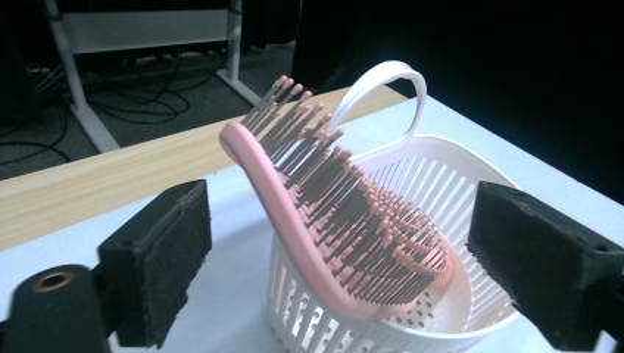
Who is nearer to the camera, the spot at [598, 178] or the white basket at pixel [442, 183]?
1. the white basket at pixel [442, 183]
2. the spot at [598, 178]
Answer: 1.
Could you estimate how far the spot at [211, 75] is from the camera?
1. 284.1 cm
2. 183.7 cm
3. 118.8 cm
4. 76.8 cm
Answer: 2.
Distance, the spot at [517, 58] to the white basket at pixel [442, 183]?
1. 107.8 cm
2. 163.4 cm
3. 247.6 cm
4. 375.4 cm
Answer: 1.
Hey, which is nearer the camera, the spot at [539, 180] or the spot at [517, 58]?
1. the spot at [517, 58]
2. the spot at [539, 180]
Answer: 2.
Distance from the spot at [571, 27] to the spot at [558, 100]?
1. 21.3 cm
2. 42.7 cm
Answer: 1.
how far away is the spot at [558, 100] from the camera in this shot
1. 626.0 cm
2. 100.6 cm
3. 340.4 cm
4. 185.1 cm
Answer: 2.
